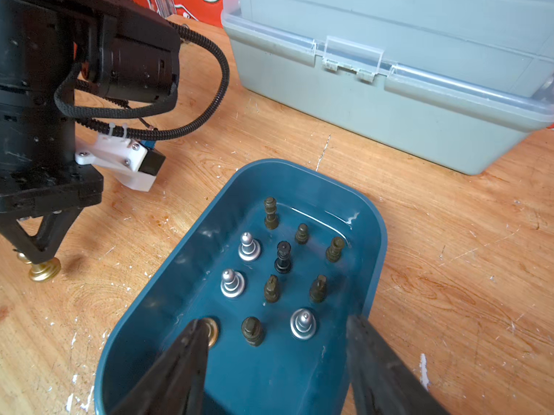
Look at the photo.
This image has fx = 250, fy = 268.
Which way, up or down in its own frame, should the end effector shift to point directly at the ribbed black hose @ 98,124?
up
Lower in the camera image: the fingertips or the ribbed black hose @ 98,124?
the fingertips
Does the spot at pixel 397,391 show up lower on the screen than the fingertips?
yes
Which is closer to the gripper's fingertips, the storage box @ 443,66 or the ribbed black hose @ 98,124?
ribbed black hose
